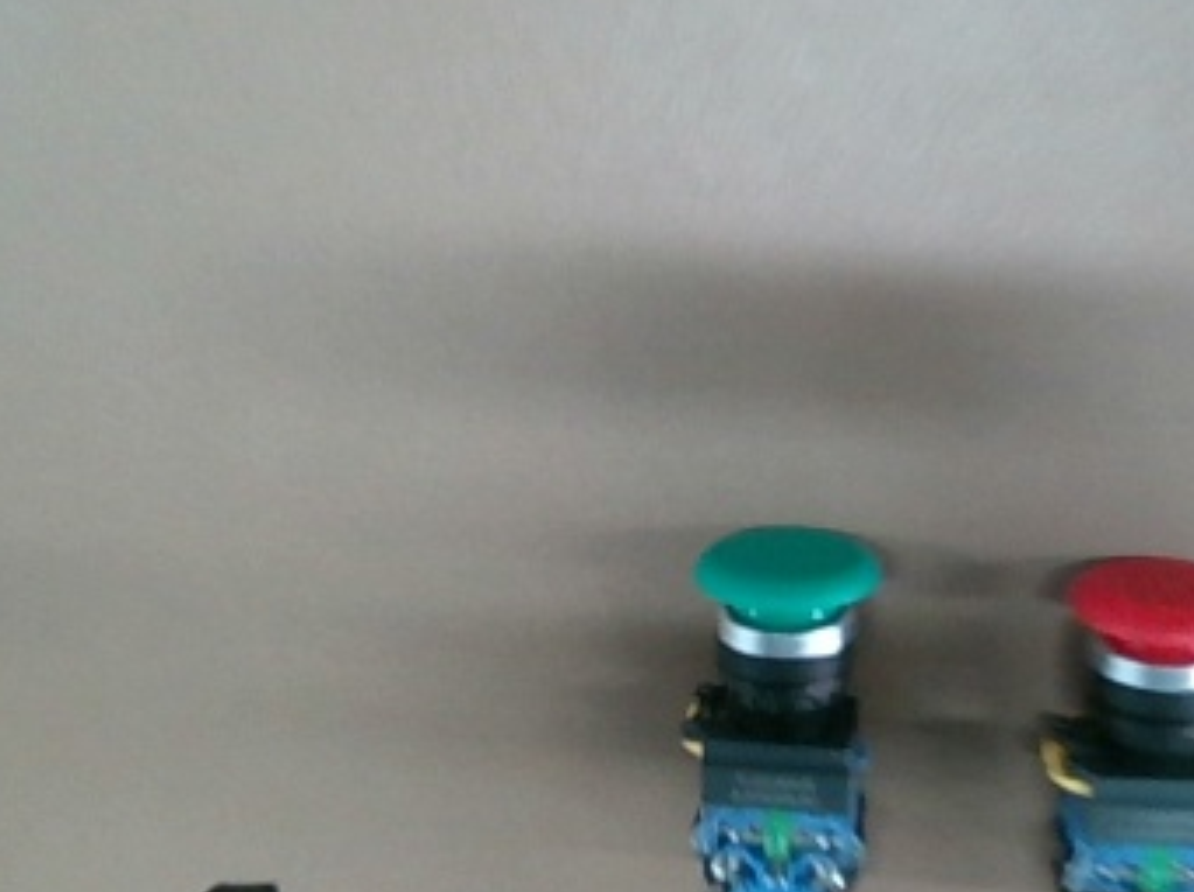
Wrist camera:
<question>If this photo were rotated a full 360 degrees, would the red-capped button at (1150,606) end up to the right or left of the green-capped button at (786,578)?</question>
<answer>right</answer>
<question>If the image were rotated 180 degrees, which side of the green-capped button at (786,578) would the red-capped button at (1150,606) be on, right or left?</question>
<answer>left</answer>
